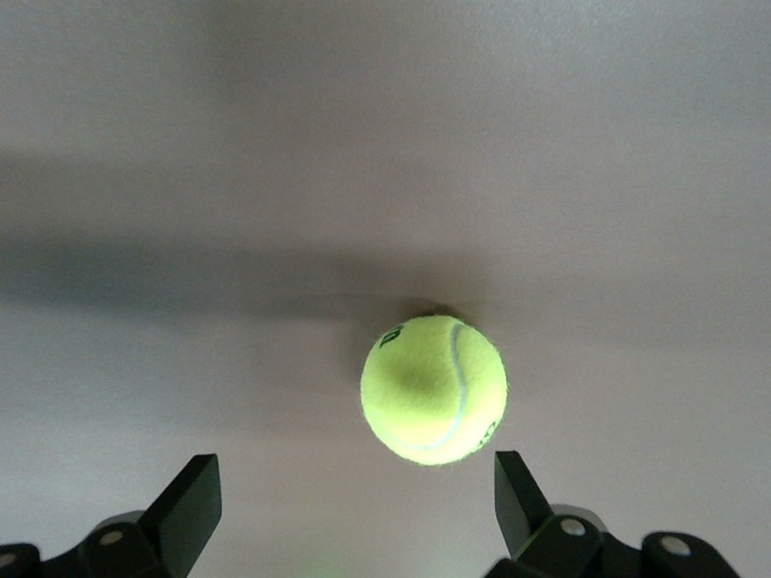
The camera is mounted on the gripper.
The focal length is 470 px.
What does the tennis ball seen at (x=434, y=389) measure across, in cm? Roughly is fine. approximately 6 centimeters
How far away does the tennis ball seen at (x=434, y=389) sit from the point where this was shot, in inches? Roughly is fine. approximately 7 inches
